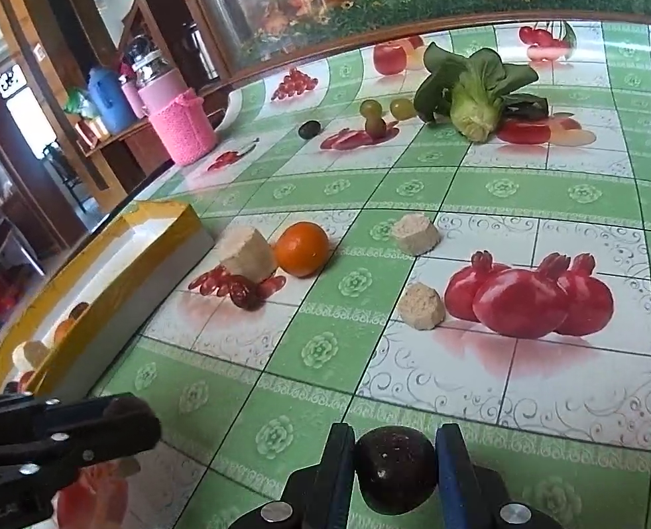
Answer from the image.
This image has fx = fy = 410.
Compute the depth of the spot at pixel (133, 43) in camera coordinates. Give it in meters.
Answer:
About 1.629 m from the camera.
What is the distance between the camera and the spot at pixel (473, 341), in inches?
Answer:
About 7.0 in from the camera.
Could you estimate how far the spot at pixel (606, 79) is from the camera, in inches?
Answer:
Its depth is about 13.7 in.
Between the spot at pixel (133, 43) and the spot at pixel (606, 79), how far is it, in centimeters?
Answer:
I get 200.5 cm.
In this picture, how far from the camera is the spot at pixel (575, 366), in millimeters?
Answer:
Roughly 147 mm.
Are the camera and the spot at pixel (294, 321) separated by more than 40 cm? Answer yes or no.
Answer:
no
